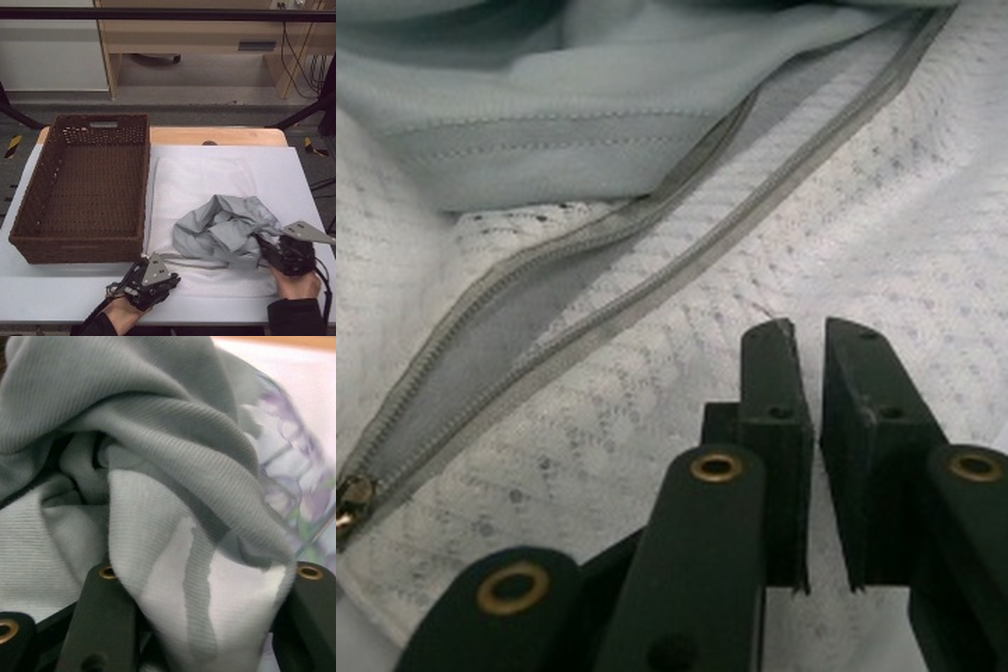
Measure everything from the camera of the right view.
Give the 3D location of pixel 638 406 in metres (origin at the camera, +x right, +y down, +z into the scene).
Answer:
(-0.005, 0.011, 0.096)

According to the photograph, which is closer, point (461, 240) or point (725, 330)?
point (725, 330)

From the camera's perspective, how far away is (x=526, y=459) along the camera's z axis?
0.103 metres

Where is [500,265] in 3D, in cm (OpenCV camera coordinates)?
(-3.2, -1.3, 11.9)

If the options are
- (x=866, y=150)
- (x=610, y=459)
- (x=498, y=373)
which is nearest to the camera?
(x=610, y=459)

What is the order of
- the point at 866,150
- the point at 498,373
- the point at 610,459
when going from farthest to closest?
the point at 866,150, the point at 498,373, the point at 610,459

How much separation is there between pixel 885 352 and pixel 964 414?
0.071 ft

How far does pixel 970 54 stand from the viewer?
0.507 feet

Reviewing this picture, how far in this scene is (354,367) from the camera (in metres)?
0.121

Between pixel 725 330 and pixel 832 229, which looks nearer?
pixel 725 330

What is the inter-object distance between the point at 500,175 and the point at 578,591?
9.4 centimetres

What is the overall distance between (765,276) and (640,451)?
0.037m

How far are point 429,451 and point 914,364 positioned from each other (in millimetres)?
81

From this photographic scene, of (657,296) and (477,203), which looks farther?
(477,203)

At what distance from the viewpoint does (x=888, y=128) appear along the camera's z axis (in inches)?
5.39

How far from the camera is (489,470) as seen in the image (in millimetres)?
102

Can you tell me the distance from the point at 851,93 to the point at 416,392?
0.384 ft

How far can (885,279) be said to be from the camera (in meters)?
0.103

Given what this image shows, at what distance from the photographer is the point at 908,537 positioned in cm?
6.9

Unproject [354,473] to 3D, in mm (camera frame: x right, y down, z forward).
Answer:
(-51, 23, 105)

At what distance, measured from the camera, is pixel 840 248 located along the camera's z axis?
0.113 metres

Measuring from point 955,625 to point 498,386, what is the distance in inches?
3.22

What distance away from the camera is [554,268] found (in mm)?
123
